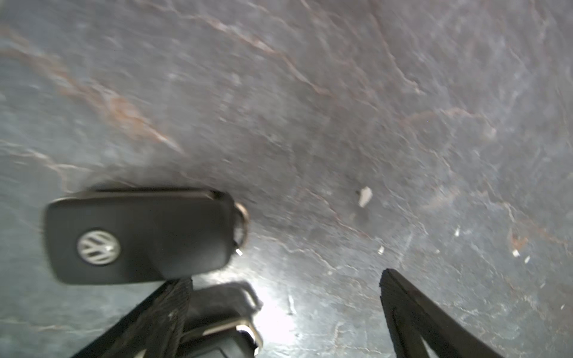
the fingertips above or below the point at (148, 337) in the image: Above.
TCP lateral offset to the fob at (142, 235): 5.3 centimeters left.
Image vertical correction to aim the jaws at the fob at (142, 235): Up.
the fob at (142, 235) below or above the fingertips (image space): Above.
